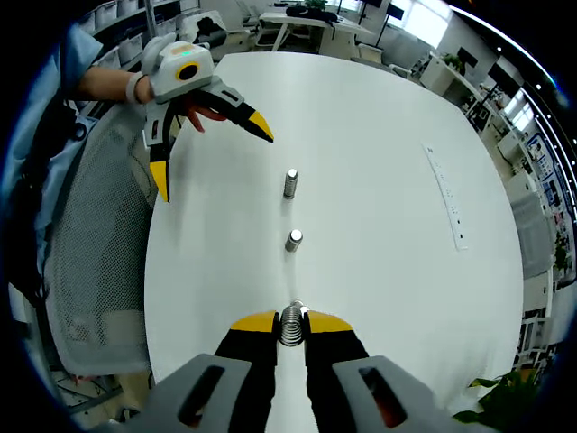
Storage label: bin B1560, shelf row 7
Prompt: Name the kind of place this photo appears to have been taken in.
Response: It appears to be an office or lab workspace with desks, chairs and monitors.

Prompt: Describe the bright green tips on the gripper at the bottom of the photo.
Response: The tips of that gripper are yellow, not bright green.

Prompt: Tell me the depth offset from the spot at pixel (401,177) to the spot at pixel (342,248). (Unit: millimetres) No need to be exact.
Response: -61 millimeters

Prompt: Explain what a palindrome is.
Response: A palindrome is a word or phrase that reads the same forwards and backwards, such as "level".

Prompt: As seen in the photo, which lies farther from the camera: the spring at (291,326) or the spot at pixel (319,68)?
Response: The spot at pixel (319,68)

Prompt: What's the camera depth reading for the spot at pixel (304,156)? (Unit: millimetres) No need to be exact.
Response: 317 millimeters

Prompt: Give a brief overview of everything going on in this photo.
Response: A gripper at the bottom holds a small metal coil over a white table, where two small silver cylinders stand. At the upper left, a person's hand is at a second gripper with yellow tips. Desks, chairs, monitors and shelves are visible around the table.

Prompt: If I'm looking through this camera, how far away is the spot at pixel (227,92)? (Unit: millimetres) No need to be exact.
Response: 202 millimeters

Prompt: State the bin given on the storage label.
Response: Bin B1560

